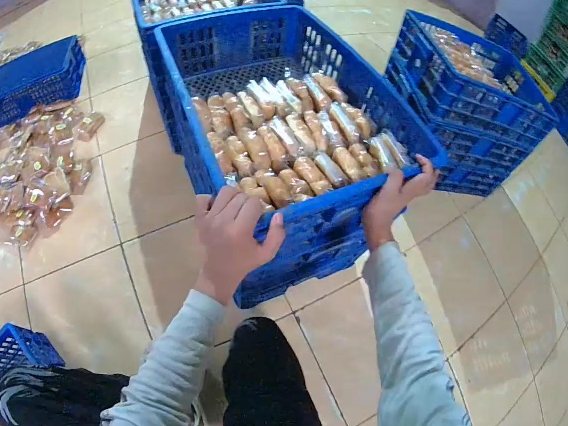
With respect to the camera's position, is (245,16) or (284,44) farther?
(284,44)

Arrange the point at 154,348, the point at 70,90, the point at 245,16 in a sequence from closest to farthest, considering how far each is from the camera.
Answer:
the point at 154,348 → the point at 245,16 → the point at 70,90

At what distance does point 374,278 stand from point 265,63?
675mm

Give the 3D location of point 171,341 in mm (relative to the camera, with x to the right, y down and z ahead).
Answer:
(-138, 163, 345)

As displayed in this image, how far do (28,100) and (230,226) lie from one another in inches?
57.02

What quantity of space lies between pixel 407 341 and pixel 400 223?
0.753 meters

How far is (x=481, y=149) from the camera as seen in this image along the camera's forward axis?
99.8cm

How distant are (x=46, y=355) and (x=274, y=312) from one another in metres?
0.693

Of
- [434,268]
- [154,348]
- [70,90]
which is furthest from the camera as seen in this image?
[70,90]

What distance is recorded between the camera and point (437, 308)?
2.933ft

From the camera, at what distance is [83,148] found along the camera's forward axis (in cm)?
102.3

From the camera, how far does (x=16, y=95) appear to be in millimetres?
999

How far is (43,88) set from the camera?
3.404ft

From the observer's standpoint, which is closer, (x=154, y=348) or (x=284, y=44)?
(x=154, y=348)

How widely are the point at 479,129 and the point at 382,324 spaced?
826mm

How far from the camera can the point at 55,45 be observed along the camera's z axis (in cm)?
107.5

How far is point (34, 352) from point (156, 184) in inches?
26.65

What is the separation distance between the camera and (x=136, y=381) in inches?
12.50

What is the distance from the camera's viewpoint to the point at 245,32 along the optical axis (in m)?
0.711

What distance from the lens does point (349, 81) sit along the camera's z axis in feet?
2.169

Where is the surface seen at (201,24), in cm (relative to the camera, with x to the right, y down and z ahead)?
(-17.9, -45.9, 62.3)

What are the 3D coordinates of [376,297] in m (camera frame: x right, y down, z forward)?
(0.138, 0.120, 0.425)
